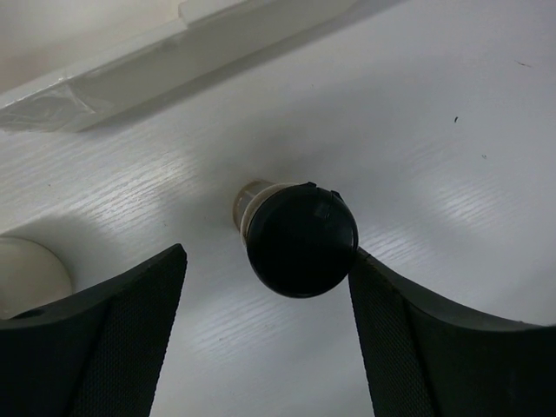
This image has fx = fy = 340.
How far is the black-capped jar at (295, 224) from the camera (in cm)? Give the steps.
Actual size ~ 4.0 cm
Edges: (295, 184), (295, 297)
Apparent size = 297 - 184 = 113 px
Depth = focal length * actual size / apparent size = 340 * 4.0 / 113 = 12.0 cm
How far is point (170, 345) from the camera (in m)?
0.219
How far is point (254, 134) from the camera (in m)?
0.214
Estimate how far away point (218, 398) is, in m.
0.230
